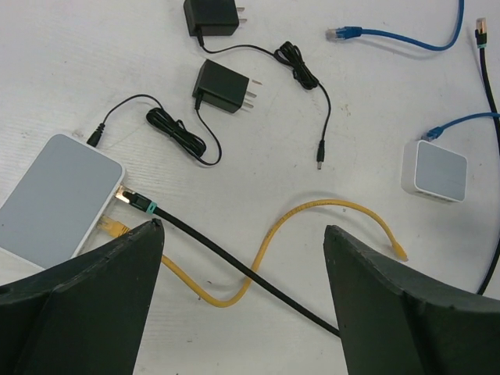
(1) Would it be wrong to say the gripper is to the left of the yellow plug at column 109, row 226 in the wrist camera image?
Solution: yes
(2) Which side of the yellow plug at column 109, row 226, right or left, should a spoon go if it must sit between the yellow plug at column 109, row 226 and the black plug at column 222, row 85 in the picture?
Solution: right
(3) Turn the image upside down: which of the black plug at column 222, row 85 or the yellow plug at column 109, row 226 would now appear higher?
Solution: the yellow plug
